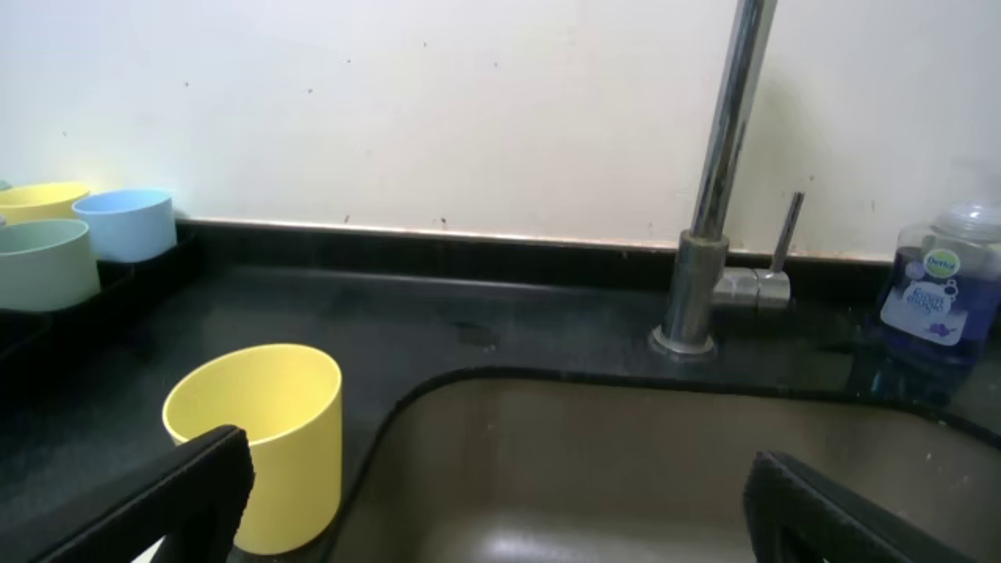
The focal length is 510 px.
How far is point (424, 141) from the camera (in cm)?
49.1
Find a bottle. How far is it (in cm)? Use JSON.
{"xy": [940, 297], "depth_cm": 43.0}
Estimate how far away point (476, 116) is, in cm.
47.8
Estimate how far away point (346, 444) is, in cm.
33.0
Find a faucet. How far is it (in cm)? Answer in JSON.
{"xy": [707, 283], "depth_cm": 40.7}
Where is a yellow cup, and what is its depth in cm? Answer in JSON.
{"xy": [266, 390], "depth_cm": 27.9}
